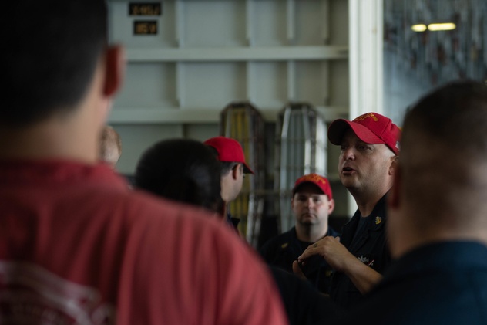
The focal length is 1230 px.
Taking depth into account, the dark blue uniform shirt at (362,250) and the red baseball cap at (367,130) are 44 cm apart.
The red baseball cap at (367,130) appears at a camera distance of 400 cm.
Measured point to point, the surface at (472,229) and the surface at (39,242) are 83 cm apart.
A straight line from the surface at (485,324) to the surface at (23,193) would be 85 cm long.
